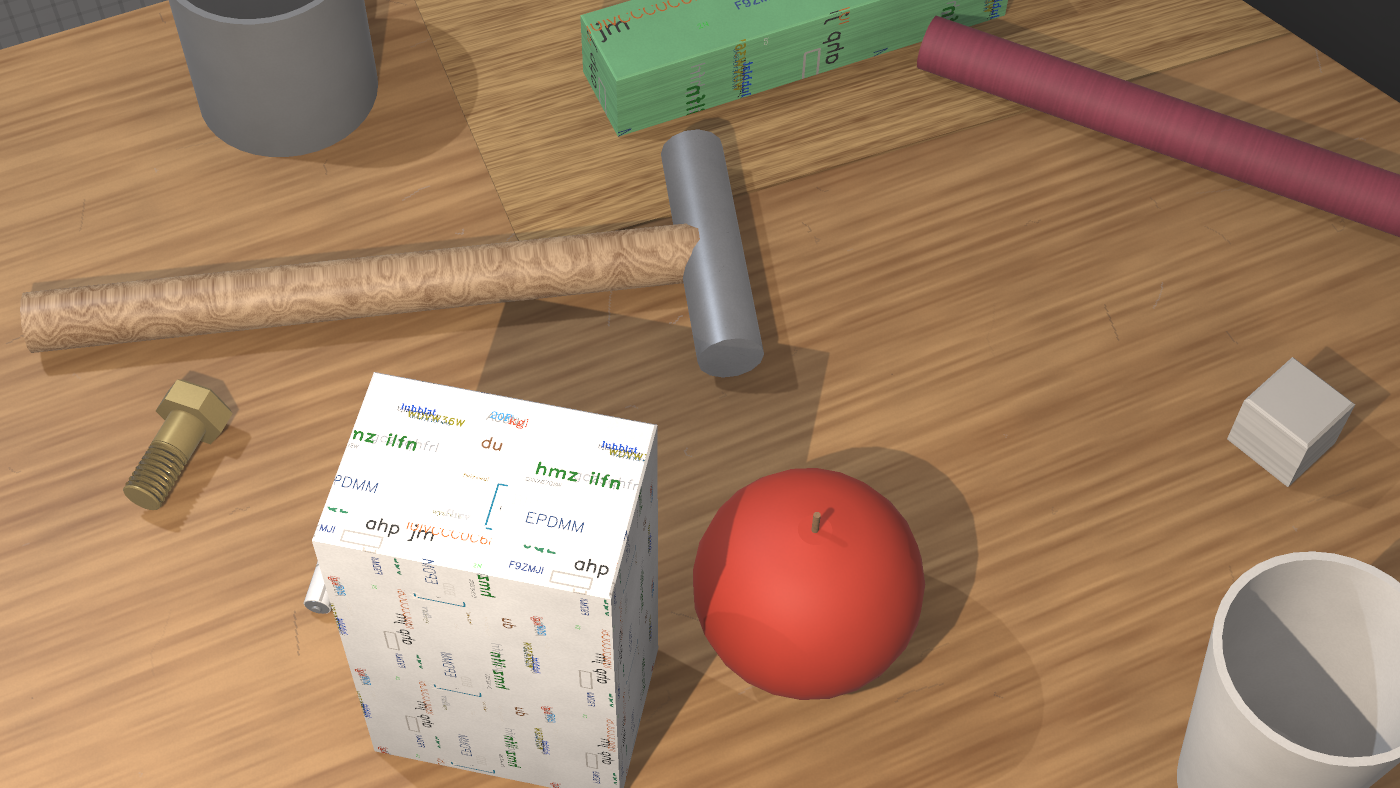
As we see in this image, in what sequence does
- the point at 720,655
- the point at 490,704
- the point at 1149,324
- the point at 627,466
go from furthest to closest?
1. the point at 1149,324
2. the point at 720,655
3. the point at 490,704
4. the point at 627,466

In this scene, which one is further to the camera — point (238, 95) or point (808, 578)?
point (238, 95)

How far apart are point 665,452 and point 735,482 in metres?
0.031

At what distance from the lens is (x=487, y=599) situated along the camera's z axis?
1.934ft

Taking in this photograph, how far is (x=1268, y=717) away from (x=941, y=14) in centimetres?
35.5

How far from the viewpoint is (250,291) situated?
791mm

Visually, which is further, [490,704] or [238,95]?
[238,95]

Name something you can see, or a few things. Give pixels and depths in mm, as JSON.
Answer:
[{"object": "cube", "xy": [1290, 421], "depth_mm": 759}, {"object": "box", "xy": [496, 580], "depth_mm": 578}]

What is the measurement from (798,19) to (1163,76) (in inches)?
6.83

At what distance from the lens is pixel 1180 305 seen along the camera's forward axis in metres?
0.827

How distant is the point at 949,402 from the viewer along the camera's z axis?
798mm

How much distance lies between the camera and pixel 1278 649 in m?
0.681

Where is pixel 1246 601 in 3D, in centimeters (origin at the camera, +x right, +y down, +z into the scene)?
(17.9, 6.8, 64.8)

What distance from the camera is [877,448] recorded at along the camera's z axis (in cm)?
78.5

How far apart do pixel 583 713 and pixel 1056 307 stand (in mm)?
296

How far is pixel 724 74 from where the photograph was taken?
0.867m

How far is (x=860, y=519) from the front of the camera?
681mm

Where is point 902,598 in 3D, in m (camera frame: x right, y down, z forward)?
(0.070, 0.071, 0.681)
